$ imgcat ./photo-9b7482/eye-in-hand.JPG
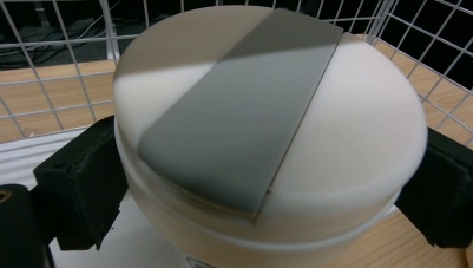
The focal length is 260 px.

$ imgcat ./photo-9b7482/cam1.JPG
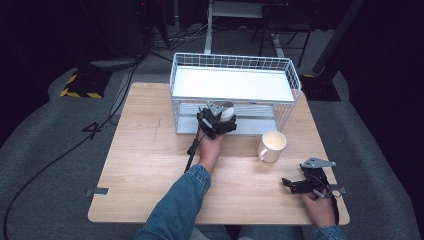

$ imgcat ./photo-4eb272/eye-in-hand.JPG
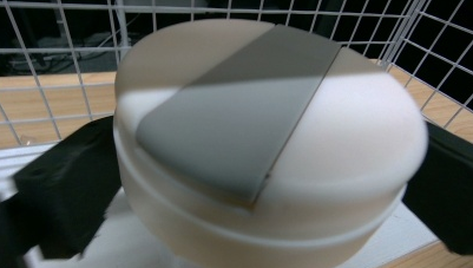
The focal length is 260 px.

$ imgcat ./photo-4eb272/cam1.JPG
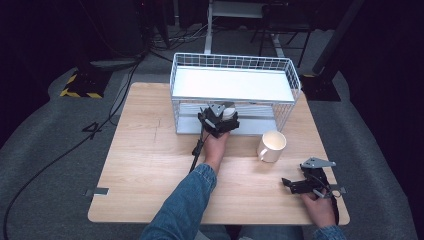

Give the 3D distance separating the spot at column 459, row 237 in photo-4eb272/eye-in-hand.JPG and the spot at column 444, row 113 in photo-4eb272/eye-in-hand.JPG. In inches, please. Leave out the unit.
14.7
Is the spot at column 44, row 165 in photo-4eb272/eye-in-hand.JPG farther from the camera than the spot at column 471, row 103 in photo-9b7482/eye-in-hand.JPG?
No.
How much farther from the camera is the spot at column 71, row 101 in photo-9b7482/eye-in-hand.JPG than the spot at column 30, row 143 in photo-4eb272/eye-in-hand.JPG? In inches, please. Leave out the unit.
2.0
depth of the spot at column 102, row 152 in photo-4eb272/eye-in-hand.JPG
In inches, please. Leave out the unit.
2.7
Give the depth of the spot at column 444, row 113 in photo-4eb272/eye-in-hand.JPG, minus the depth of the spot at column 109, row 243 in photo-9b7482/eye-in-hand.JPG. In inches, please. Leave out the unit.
8.1
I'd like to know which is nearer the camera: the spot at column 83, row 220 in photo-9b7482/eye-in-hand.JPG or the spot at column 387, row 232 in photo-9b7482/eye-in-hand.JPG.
spot at column 83, row 220 in photo-9b7482/eye-in-hand.JPG
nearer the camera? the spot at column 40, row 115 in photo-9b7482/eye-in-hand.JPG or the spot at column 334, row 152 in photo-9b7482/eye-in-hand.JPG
spot at column 334, row 152 in photo-9b7482/eye-in-hand.JPG
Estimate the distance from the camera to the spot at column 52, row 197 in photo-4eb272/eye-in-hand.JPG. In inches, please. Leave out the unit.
2.1
